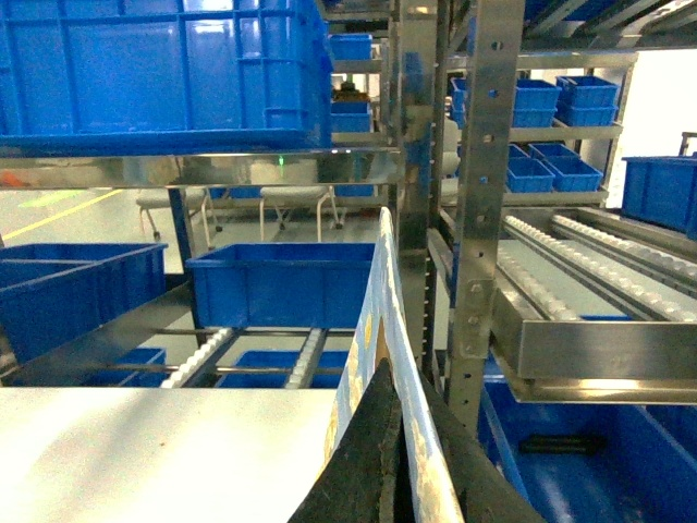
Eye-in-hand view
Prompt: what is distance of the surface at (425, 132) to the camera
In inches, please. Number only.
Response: 24.2

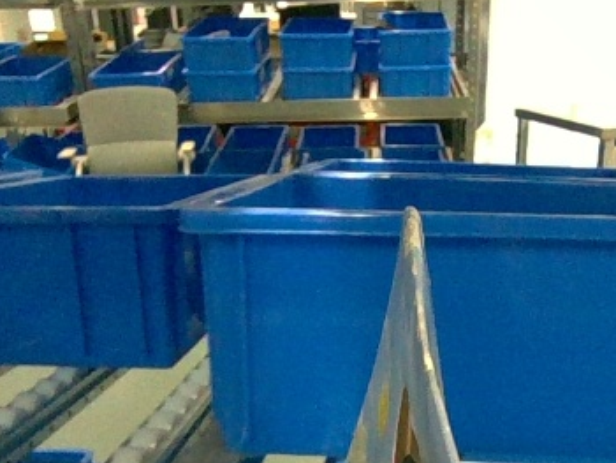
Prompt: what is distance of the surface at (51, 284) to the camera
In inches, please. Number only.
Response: 28.7

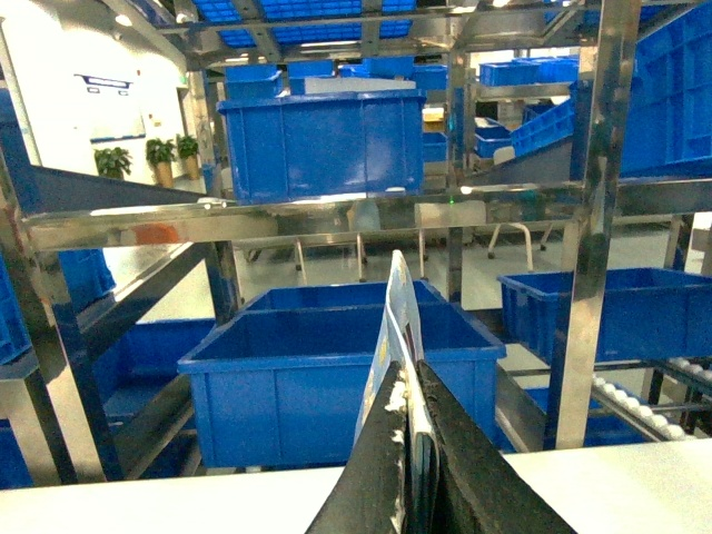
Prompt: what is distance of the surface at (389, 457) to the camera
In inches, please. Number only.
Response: 2.7

